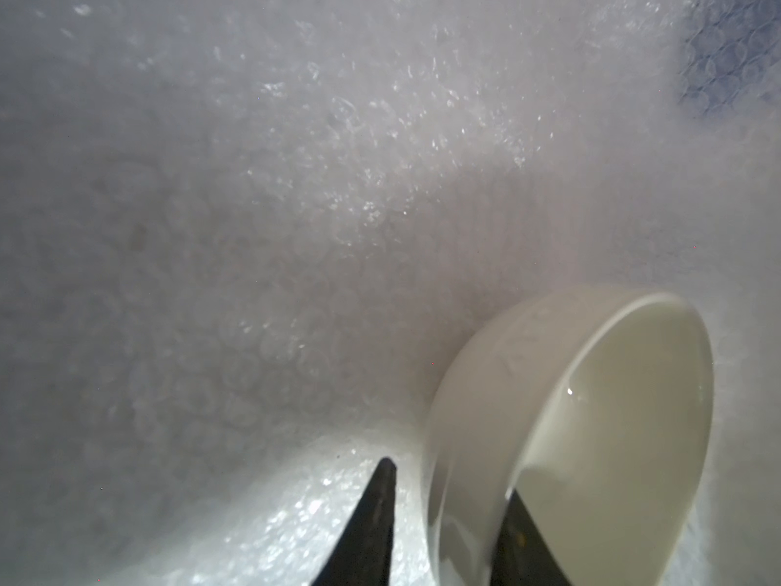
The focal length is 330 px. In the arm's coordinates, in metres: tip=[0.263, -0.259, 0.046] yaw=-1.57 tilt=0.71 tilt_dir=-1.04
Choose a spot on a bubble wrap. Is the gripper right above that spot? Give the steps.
Bubble wrap: pixel (273, 190)
Going straight down, the gripper lands at: (387, 427)
Offset right in the image ≈ -0.034 m
Offset up in the image ≈ 0.075 m
Image right, in the arm's axes = (cos(yaw), sin(yaw)) = (cos(-1.57), sin(-1.57)) = (0.001, -1.000)
Image up, in the arm's axes = (-sin(yaw), cos(yaw)) = (1.000, 0.001)
Move = offset right * image right + offset up * image up = -0.034 * (0.001, -1.000) + 0.075 * (1.000, 0.001) = (0.075, 0.034) m
Goal = tip + move = (0.263, -0.259) + (0.075, 0.034) = (0.338, -0.225) m
Distance to move = sqrt(0.075^2 + 0.034^2) = 0.082 m
Lined up (within 0.02 m)? 0.082 >= 0.02, so no
